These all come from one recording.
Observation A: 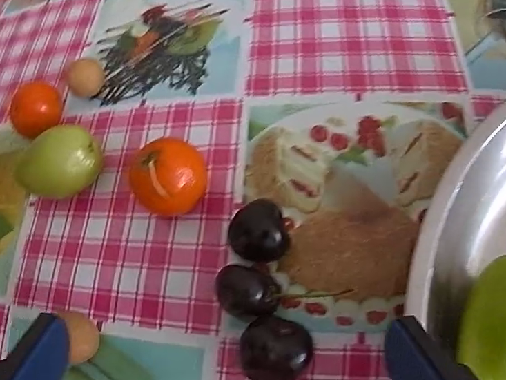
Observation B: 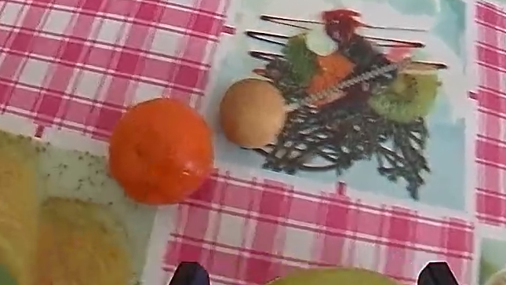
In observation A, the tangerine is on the left.
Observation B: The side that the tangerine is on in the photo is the left.
